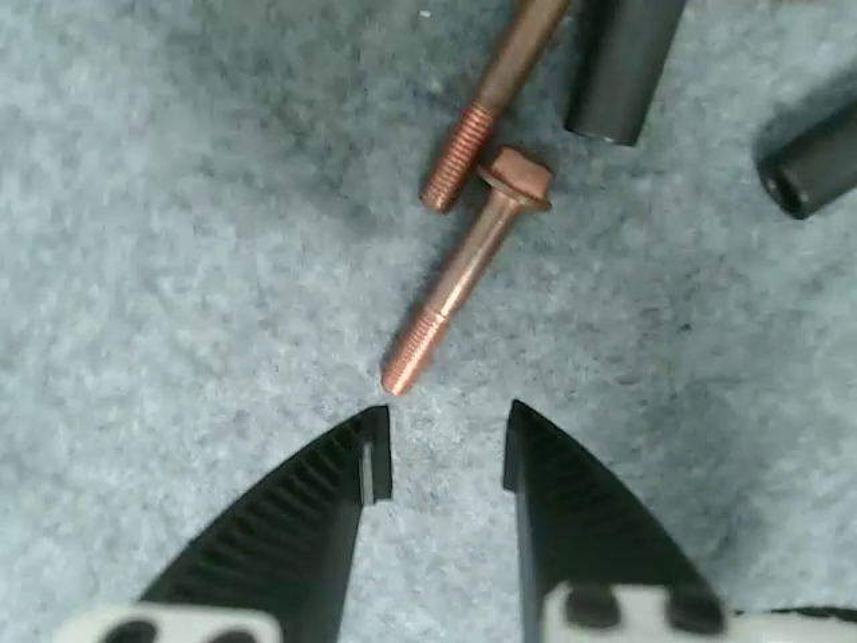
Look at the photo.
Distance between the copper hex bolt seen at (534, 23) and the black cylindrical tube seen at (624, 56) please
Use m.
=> 0.021
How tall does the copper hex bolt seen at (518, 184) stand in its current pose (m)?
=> 0.017
